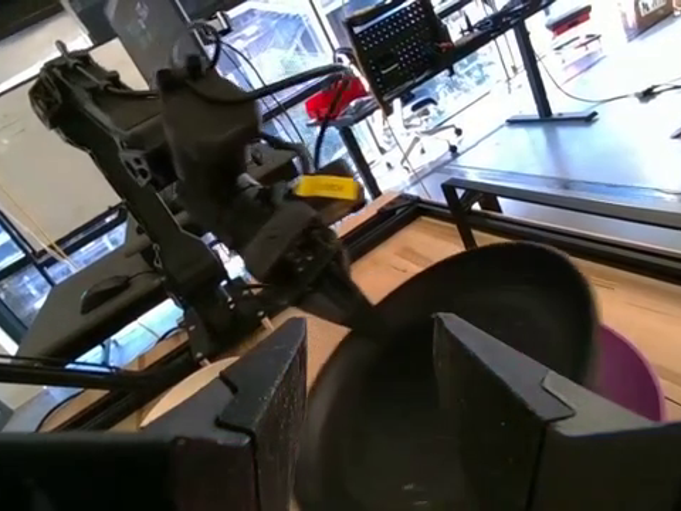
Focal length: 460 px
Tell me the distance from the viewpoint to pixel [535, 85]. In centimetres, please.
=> 305 centimeters
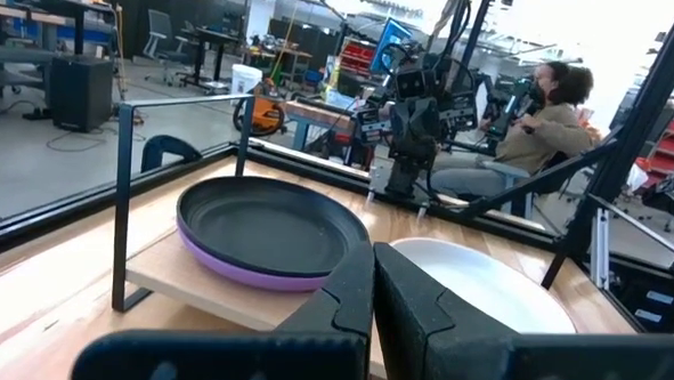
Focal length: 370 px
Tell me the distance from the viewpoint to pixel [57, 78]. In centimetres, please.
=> 286 centimeters
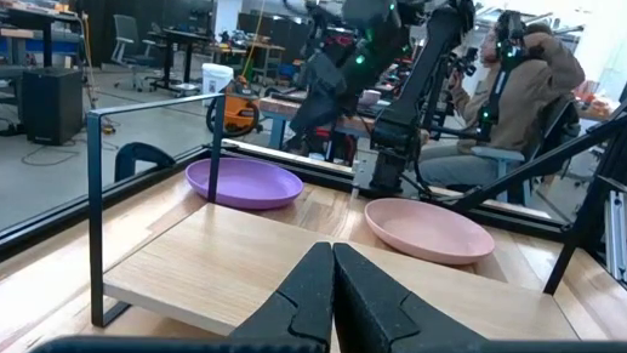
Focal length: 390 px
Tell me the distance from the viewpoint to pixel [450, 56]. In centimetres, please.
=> 79 centimeters
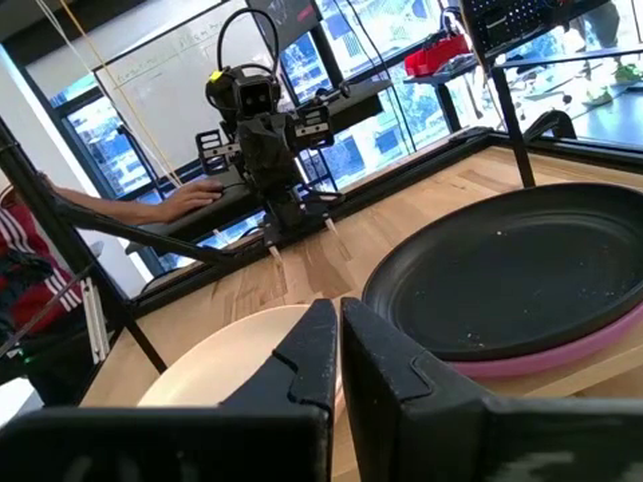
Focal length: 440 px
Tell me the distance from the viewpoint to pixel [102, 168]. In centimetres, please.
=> 342 centimeters
